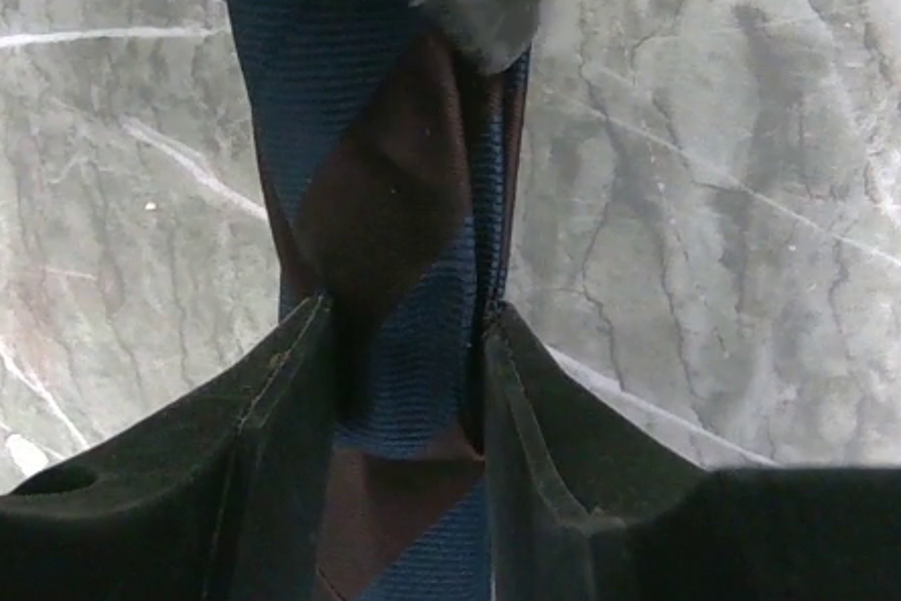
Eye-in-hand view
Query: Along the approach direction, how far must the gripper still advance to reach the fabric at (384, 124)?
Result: 0.7 centimeters
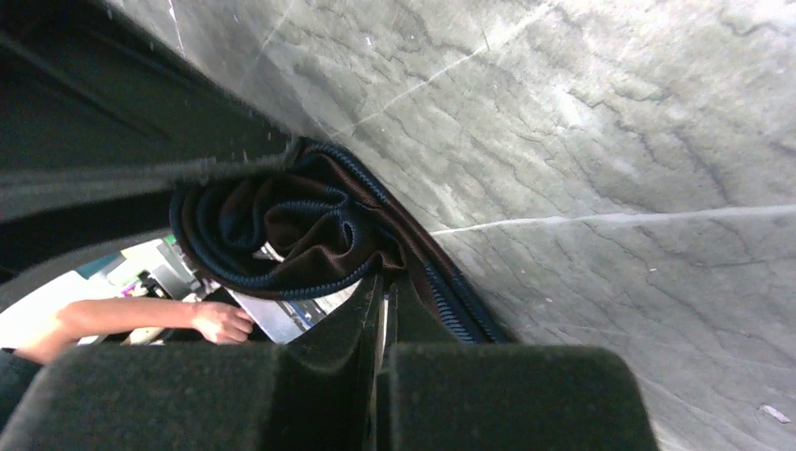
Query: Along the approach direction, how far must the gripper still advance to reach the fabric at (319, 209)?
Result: 1.2 centimeters
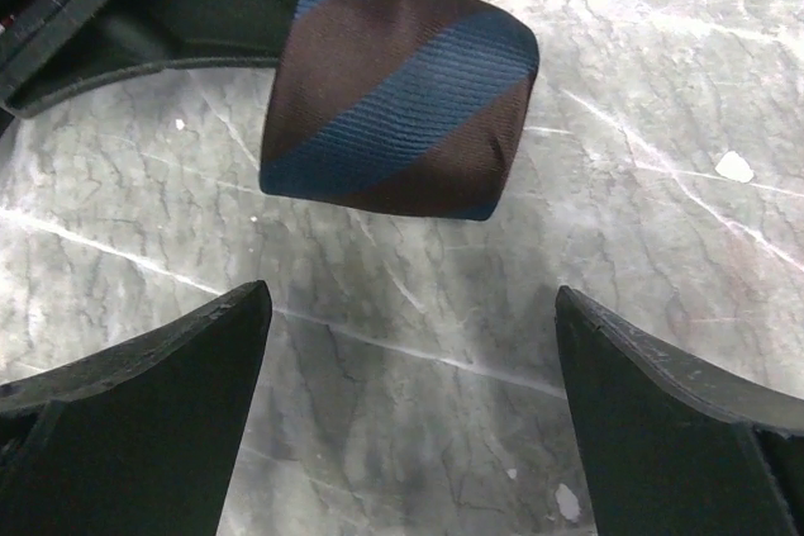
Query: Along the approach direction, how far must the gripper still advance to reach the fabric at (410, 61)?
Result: 2.2 centimeters
